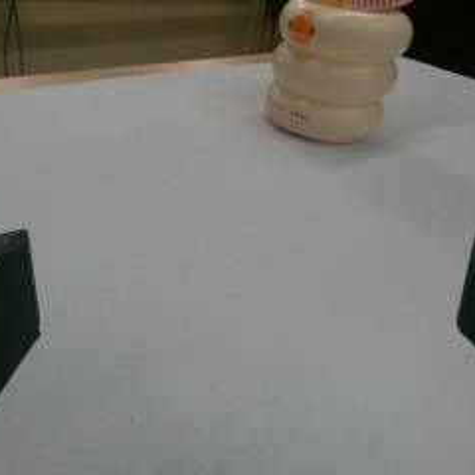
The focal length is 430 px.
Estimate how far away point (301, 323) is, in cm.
19.4
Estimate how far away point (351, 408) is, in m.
0.161
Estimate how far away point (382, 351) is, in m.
0.185
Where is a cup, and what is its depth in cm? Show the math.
Pixel: (331, 80)
Opposite edges: (272, 57), (394, 80)
Apparent size = sqrt((394 - 272)^2 + (80 - 57)^2) = 124 px
True size: about 9.8 cm
Distance from the camera = focal length * true size / apparent size = 430 * 9.8 / 124 = 34.0 cm
